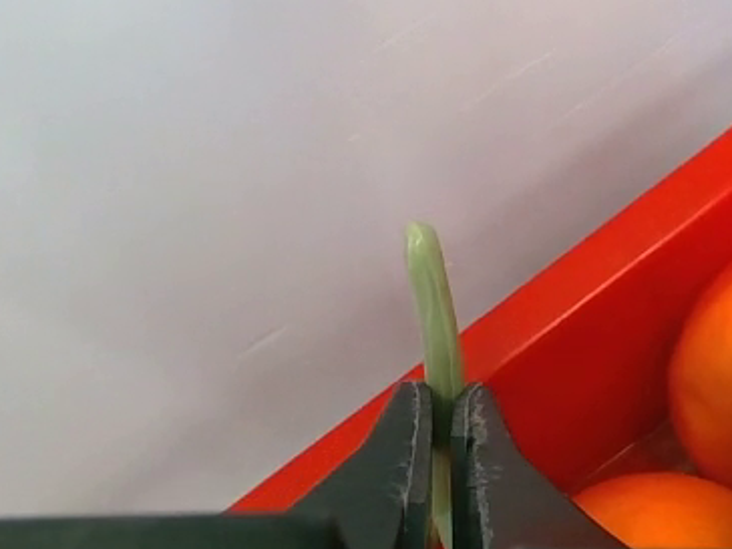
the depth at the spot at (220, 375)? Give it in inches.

8.0 in

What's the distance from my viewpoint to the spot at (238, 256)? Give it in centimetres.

17.6 cm

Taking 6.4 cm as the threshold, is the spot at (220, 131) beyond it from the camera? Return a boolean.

True

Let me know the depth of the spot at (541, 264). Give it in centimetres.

22.2 cm

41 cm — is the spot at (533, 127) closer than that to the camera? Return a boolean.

True

